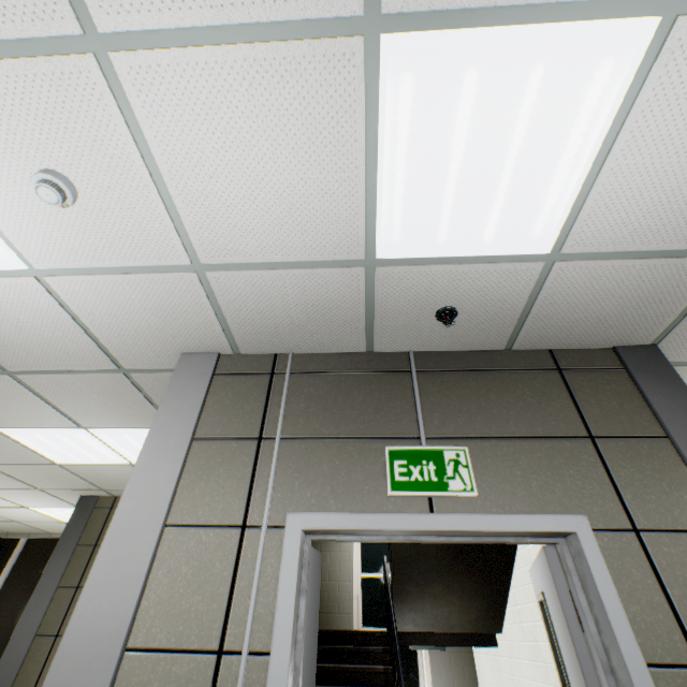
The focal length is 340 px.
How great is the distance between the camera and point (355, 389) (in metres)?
2.36

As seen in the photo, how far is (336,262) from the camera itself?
6.46ft

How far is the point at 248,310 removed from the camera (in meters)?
2.26

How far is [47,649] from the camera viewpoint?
4.25 m

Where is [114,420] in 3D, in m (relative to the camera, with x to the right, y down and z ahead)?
(-2.32, 0.78, 3.48)

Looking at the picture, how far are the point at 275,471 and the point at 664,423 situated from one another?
2.34m

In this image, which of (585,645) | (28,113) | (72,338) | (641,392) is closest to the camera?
(28,113)

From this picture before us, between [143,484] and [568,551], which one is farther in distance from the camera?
[143,484]

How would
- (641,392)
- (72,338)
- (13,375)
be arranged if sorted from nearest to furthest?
(641,392) < (72,338) < (13,375)

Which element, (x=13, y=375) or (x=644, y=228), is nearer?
(x=644, y=228)

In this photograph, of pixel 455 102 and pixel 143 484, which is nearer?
pixel 455 102

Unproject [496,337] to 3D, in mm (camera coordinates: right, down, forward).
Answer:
(1072, -41, 2408)

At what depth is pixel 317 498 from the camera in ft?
6.25

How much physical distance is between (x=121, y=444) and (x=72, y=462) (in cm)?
107

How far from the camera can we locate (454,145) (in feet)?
4.85

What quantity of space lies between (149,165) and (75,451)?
4018 millimetres

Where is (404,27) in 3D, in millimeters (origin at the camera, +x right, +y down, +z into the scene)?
(213, -1109, 1205)

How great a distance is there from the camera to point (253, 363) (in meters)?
2.55

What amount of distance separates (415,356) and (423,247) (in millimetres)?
897

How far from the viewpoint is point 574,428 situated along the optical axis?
6.86ft

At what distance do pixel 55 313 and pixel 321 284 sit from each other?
1.83m

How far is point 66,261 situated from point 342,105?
178 cm

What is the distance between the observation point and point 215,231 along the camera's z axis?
182cm
